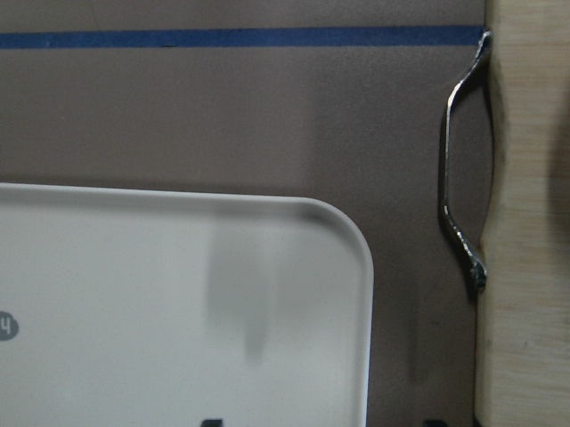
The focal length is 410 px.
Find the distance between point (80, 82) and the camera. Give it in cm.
24.1 centimetres.
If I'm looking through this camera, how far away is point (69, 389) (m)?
0.216 metres.
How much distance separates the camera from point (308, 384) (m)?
0.194 metres.
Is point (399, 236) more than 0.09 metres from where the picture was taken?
Yes.
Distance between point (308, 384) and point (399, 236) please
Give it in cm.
8.2 centimetres.
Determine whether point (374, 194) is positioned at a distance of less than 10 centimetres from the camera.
No.
